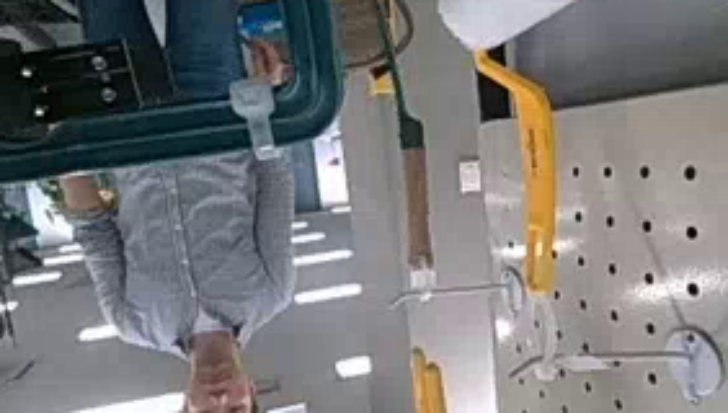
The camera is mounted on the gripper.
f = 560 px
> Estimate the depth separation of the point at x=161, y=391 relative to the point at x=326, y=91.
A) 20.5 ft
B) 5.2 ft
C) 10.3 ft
C
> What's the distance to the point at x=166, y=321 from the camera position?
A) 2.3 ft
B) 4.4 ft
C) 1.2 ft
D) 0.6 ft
B
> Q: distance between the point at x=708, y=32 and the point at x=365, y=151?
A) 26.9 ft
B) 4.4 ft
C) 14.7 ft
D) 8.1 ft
D
